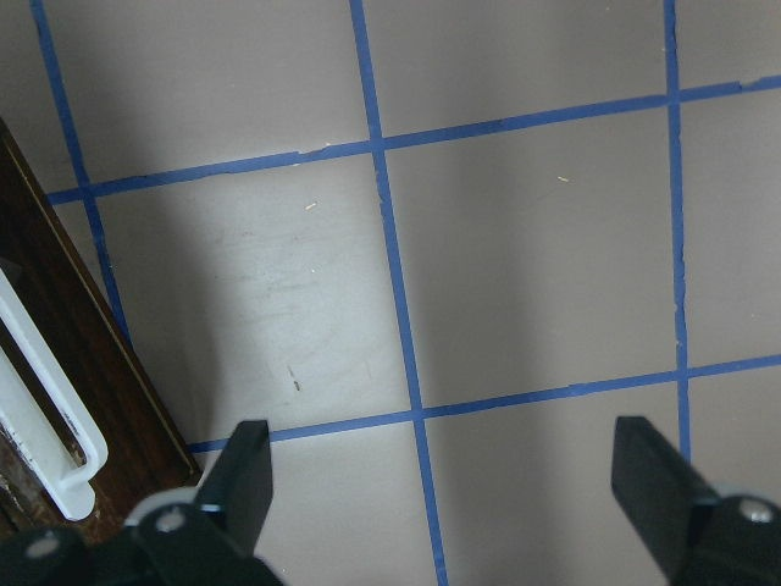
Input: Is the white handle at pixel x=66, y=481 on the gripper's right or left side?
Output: left
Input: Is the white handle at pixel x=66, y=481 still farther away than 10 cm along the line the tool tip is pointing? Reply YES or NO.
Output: YES
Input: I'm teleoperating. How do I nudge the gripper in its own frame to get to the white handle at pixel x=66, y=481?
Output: left by 21.2 cm, down by 10.9 cm, forward by 15.3 cm
